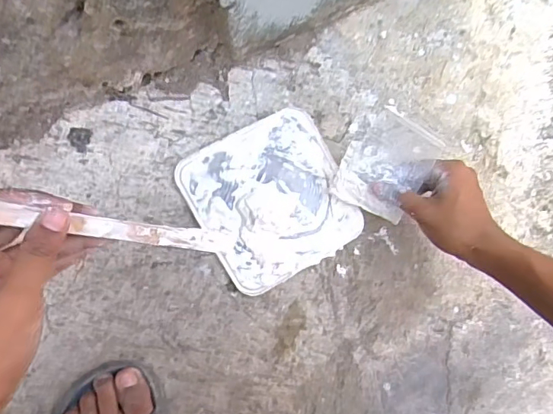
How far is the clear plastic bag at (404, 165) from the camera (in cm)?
49.4
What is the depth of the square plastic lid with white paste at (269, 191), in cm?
52.4
